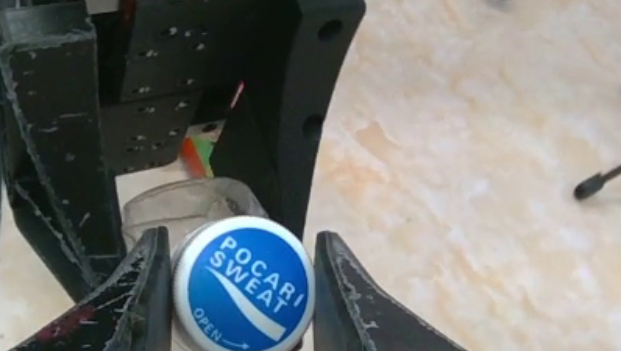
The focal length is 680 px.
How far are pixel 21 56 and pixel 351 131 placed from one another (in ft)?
1.143

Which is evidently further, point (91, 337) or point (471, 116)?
point (471, 116)

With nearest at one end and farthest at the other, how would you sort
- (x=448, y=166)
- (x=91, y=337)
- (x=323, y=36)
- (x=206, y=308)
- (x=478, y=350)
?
(x=91, y=337)
(x=206, y=308)
(x=323, y=36)
(x=478, y=350)
(x=448, y=166)

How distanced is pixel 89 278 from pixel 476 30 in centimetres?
51.6

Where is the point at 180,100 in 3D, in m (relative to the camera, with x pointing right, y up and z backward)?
(-0.041, 0.023, -0.206)

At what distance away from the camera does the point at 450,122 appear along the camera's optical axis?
1.704 ft

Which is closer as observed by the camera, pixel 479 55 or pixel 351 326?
pixel 351 326

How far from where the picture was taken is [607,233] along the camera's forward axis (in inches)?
19.27

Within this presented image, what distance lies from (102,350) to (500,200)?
0.423 metres

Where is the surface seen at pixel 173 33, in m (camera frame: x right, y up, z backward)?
(-0.036, 0.038, -0.176)

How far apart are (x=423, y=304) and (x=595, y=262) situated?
0.143 meters

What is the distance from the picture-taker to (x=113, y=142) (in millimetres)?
210

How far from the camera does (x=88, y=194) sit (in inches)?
6.83

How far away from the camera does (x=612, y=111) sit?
1.972 ft

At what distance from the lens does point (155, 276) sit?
0.117 meters

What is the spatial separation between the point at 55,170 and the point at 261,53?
6.6 centimetres

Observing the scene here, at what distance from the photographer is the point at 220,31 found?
0.601 feet

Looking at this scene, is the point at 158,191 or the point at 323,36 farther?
the point at 158,191

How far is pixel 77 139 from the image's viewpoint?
0.539 ft

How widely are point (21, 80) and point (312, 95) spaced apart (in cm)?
8.1

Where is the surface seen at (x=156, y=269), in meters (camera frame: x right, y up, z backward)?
(-0.027, -0.017, -0.119)

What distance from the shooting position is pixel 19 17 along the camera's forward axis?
14.5 cm

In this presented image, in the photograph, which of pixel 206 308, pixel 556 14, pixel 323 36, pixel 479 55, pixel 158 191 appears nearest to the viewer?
pixel 206 308
